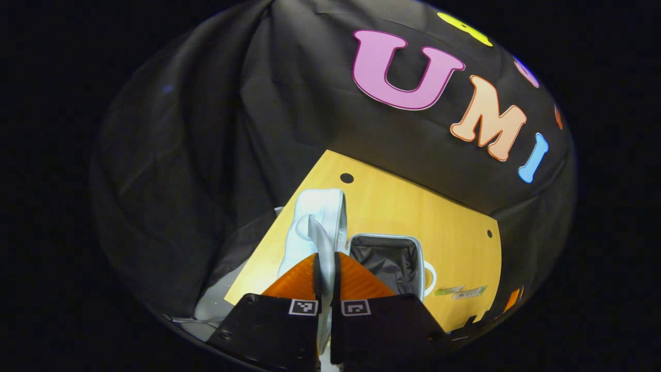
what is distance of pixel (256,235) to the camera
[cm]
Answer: Pixel (256,235) sits about 74.3 cm away.
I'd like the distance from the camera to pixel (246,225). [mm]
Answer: It's roughly 722 mm from the lens.
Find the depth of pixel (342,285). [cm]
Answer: 8.3 cm.
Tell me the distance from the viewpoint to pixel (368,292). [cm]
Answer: It's about 7.5 cm away.
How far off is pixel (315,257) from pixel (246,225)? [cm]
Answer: It's about 74.1 cm.
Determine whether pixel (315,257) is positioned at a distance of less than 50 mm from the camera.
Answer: No
